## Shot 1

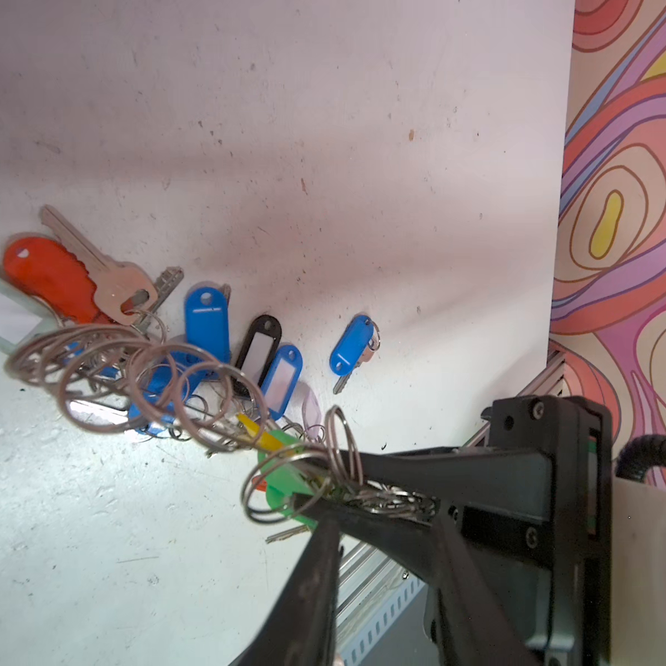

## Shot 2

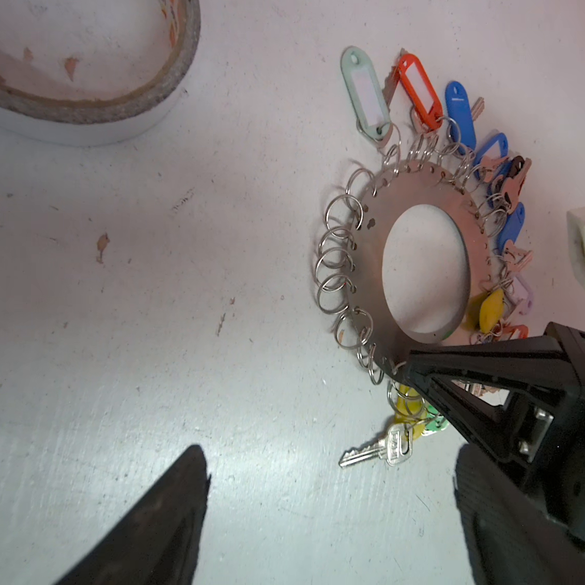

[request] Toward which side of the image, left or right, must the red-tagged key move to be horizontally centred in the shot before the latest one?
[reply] right
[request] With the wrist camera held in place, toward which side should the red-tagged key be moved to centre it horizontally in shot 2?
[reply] left
